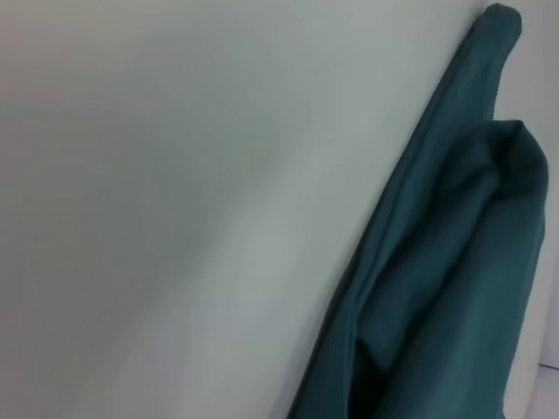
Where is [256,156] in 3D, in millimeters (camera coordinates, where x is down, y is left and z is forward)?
(-11, 5, 153)

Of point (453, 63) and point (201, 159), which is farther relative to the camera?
point (453, 63)

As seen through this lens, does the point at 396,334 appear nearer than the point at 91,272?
No

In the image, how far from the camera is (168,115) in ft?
0.395

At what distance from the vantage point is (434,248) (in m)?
0.267

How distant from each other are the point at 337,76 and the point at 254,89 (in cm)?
4.6

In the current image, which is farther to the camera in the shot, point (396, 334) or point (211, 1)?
point (396, 334)

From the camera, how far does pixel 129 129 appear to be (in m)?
0.111

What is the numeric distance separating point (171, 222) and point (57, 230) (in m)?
0.030

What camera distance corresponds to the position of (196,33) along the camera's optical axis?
0.406 ft

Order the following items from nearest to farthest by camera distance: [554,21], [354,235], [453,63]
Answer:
[354,235] → [453,63] → [554,21]

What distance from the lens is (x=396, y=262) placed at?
0.837ft

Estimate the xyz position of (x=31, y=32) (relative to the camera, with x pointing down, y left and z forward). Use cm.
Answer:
(-2.2, 3.1, 9.0)

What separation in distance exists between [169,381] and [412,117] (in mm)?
153

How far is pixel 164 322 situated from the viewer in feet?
0.432

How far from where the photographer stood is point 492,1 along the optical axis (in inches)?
13.65

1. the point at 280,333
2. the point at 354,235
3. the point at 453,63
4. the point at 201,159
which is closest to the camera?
the point at 201,159

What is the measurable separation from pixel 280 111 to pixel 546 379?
1203 millimetres

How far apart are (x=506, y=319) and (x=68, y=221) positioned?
0.719 ft

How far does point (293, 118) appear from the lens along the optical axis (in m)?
0.166

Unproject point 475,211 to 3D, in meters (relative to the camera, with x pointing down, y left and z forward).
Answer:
(0.001, -0.077, 0.288)

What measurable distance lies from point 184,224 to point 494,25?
0.742ft

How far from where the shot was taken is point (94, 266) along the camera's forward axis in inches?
4.33
